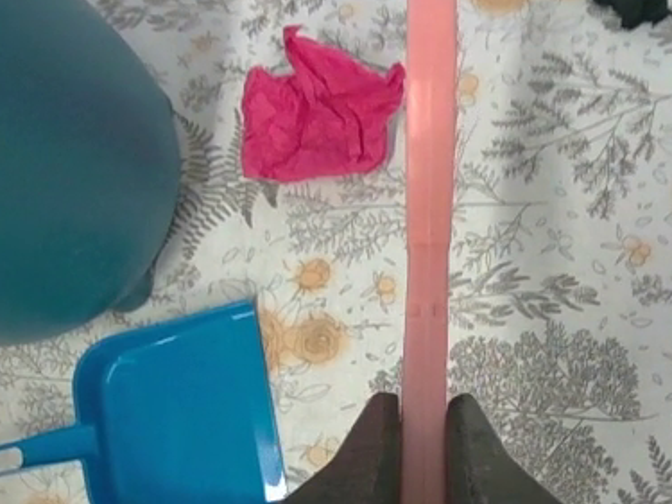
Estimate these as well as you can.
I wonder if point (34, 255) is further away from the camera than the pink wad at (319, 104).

No

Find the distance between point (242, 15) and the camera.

52.3 centimeters

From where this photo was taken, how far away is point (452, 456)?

11.8 centimeters

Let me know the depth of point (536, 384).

42.0 centimeters

